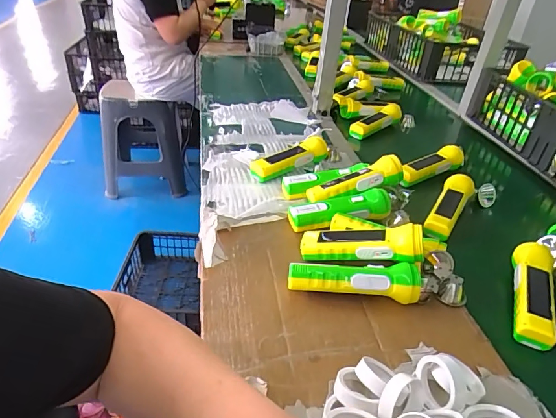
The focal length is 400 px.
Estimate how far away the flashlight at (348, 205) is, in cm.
61.2
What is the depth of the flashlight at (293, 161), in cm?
77.8
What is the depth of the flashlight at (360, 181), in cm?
64.4
